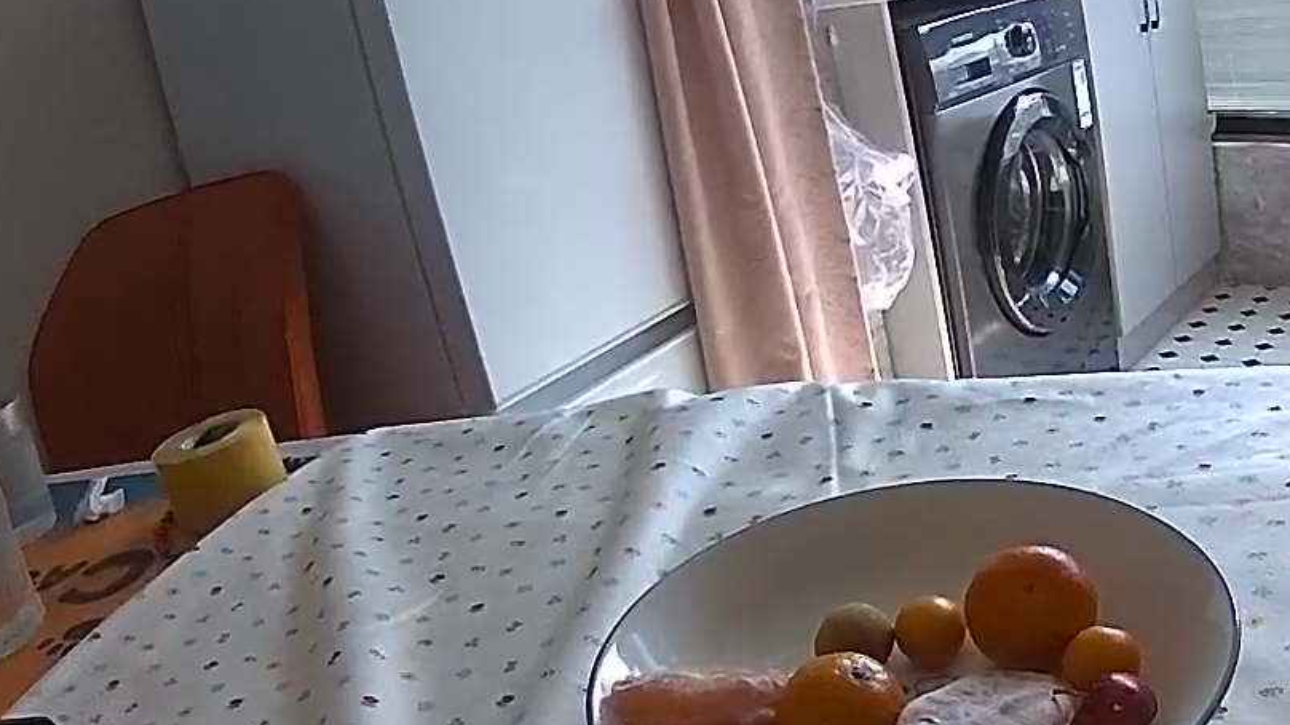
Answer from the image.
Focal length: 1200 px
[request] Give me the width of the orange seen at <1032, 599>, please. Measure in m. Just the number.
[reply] 0.036
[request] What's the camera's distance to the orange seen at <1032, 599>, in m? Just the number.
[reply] 0.373
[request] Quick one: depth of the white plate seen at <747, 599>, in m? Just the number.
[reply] 0.432
